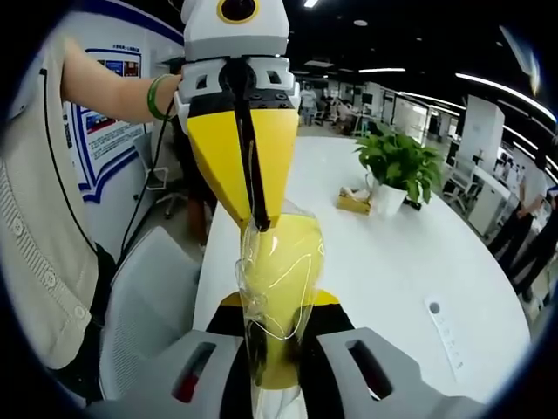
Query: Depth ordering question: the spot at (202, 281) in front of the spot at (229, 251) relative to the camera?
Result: Yes
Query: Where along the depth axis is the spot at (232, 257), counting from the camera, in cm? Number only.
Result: 48.4
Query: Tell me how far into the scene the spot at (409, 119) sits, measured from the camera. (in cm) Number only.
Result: 430.2
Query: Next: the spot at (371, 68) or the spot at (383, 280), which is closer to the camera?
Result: spot at (383, 280)
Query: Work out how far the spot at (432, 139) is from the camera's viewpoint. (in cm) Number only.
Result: 398.6
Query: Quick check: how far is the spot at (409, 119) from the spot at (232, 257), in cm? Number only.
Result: 639.3
